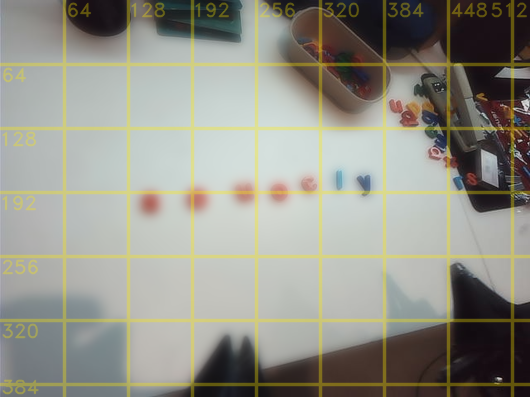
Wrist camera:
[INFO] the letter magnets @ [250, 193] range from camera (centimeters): 51
